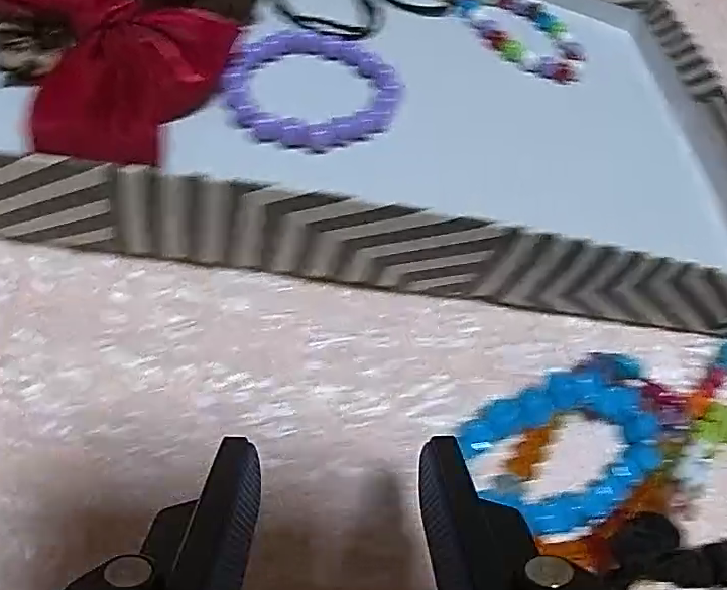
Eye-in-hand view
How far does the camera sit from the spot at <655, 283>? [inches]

The z-distance from the camera to the spot at <655, 283> is 7.0 in.

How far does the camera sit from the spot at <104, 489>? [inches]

The z-distance from the camera to the spot at <104, 489> is 5.2 in.

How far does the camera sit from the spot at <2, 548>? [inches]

The z-distance from the camera to the spot at <2, 548> is 4.6 in.

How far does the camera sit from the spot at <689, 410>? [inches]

The z-distance from the camera to the spot at <689, 410> is 7.2 in.

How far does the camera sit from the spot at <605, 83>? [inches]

The z-distance from the camera to the spot at <605, 83> is 11.4 in.

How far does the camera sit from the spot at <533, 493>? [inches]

The z-distance from the camera to the spot at <533, 493> is 6.2 in.

